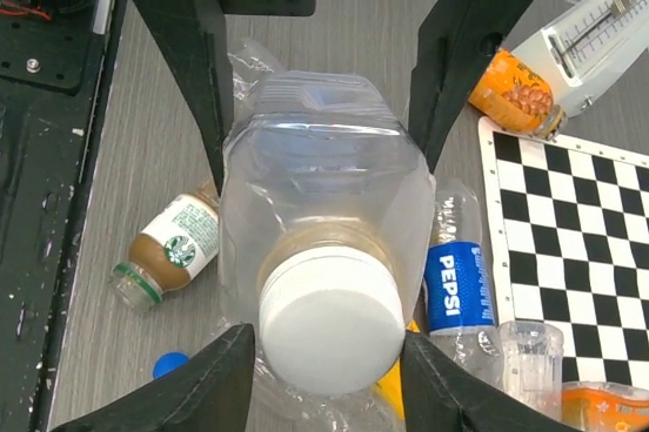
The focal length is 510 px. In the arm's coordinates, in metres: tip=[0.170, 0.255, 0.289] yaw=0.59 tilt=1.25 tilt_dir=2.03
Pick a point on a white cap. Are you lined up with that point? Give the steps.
White cap: at (329, 299)
Where the gripper would land, going straight down: (323, 340)
Offset right in the image ≈ -0.005 m
Offset up in the image ≈ 0.007 m
Image right, in the arm's axes = (cos(yaw), sin(yaw)) = (cos(0.59), sin(0.59)) = (0.831, 0.556)
Image up, in the arm's axes = (-sin(yaw), cos(yaw)) = (-0.556, 0.831)
Move = offset right * image right + offset up * image up = -0.005 * (0.831, 0.556) + 0.007 * (-0.556, 0.831) = (-0.008, 0.003) m
Target = tip + move = (0.170, 0.255) + (-0.008, 0.003) = (0.162, 0.258) m
Length of the move = sqrt((-0.008)^2 + 0.003^2) = 0.009 m
Lined up (within 0.02 m)? 0.009 < 0.02, so yes
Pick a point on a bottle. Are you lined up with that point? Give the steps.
Bottle: at (174, 247)
Where the gripper would land, going straight down: (323, 340)
Offset right in the image ≈ -0.037 m
Offset up in the image ≈ 0.115 m
Image right, in the arm's axes = (cos(yaw), sin(yaw)) = (cos(0.59), sin(0.59)) = (0.831, 0.556)
Image up, in the arm's axes = (-sin(yaw), cos(yaw)) = (-0.556, 0.831)
Move = offset right * image right + offset up * image up = -0.037 * (0.831, 0.556) + 0.115 * (-0.556, 0.831) = (-0.095, 0.075) m
Target = tip + move = (0.170, 0.255) + (-0.095, 0.075) = (0.075, 0.330) m
Length of the move = sqrt((-0.095)^2 + 0.075^2) = 0.121 m
Lined up (within 0.02 m)? 0.121 >= 0.02, so no
